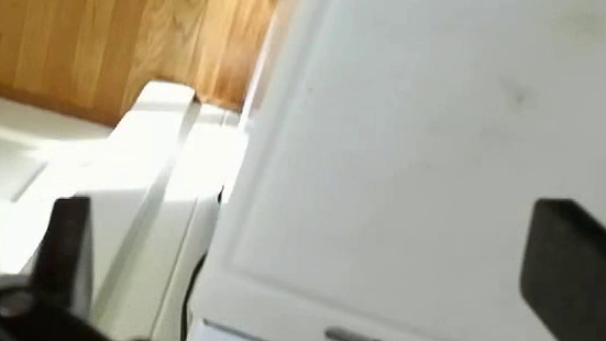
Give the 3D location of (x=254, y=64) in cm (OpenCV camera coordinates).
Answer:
(-9.1, -19.6, 149.3)

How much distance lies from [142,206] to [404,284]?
1.787 feet

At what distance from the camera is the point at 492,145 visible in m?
0.579

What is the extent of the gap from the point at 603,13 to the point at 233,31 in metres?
0.990

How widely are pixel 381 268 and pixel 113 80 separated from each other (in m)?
1.004

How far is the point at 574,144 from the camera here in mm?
577

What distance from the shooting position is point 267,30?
4.816 ft

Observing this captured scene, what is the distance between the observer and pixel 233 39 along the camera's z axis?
4.840ft

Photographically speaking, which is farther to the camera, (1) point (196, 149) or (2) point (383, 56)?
(1) point (196, 149)

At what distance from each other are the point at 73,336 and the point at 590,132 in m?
0.519

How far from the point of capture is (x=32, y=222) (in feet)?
3.772

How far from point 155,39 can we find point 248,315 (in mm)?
935

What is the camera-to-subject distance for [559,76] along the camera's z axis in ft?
1.832

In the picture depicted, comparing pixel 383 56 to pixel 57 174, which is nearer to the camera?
pixel 383 56

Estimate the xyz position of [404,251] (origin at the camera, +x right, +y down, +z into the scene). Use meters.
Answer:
(0.071, 0.058, 0.612)

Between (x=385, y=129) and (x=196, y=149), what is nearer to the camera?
(x=385, y=129)

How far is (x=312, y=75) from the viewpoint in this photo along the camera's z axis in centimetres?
56.1

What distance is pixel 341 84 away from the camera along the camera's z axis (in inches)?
22.15

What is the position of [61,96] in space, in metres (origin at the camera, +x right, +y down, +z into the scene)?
(-0.467, -0.144, 1.508)

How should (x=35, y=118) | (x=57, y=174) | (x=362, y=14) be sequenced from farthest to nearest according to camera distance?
(x=35, y=118), (x=57, y=174), (x=362, y=14)

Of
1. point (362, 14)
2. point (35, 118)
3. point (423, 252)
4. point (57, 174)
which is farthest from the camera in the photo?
point (35, 118)

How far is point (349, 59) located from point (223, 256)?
0.181 m

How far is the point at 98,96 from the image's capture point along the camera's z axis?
4.955 feet
